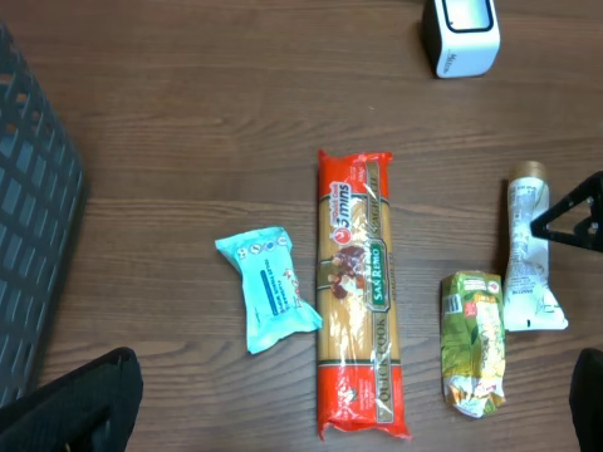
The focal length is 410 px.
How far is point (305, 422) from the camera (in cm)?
39.7
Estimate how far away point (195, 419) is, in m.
0.39
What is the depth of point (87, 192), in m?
0.46
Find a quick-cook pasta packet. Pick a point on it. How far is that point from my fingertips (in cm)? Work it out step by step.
Where the fingertips would meet: at (345, 371), depth ≈ 9.5 cm
Quick-cook pasta packet: at (361, 384), depth ≈ 38.6 cm
Forward = object depth − fingertip depth = 38.6 − 9.5 = 29.1 cm
Right of the fingertips ≈ 1.2 cm
Down from the fingertips ≈ 11.6 cm
Distance = √(forward² + right² + down²) = √(29.1² + 1.2² + 11.6²) = 31.3 cm
